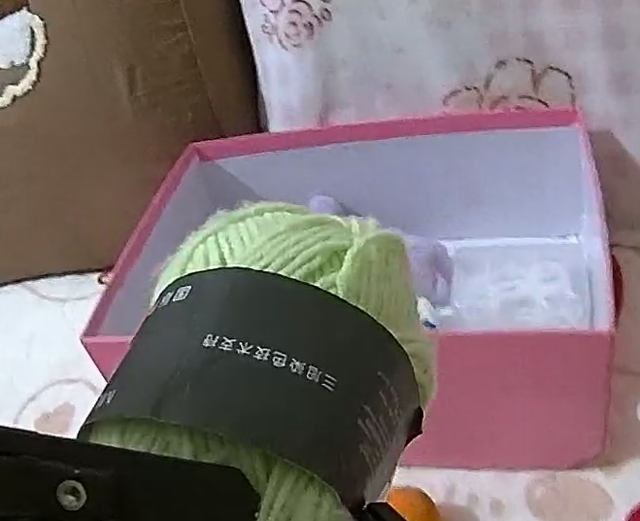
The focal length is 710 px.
The real-world distance between the surface at (376, 431) and the surface at (402, 376) is approximately sixteen millimetres.
The segment joining the surface at (431, 72) and the surface at (556, 62) has a length of eighty-six millimetres.
Between the surface at (402, 376) and the surface at (550, 210), the one more in the foreground is the surface at (402, 376).
As the crow flies, the surface at (196, 86) to the surface at (273, 117) is sixty-two millimetres.
Of the two, the surface at (196, 86) and the surface at (556, 62), the farther is the surface at (196, 86).
Judging by eye, the surface at (431, 72) is four hundred eighty millimetres from the camera.
